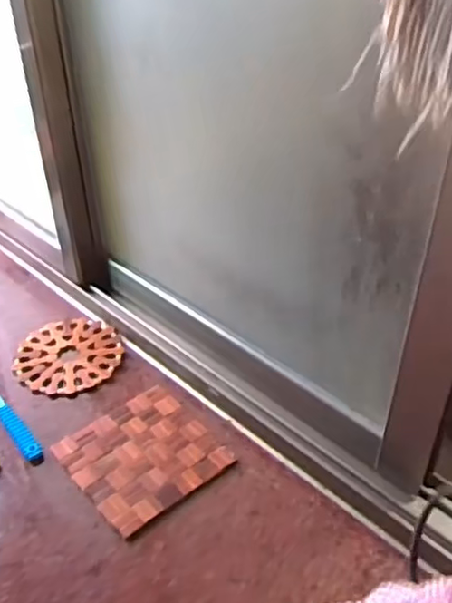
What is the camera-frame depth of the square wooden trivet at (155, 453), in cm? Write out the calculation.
Opposite edges: (86, 497), (200, 417)
True span across the line of sight ~ 17.9 cm
Span in pixels = sqrt((200 - 86)**2 + (497 - 417)**2) = 139 px
Focal length ~ 620 px
Depth = focal length * true span / span in pixels = 620 * 17.9 / 139 = 79.8 cm
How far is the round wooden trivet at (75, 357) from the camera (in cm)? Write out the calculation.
Opposite edges: (14, 357), (124, 357)
True span across the line of sight ~ 16.9 cm
Span in pixels = 124 - 14 = 110 px
Depth = focal length * true span / span in pixels = 620 * 16.9 / 110 = 95.3 cm
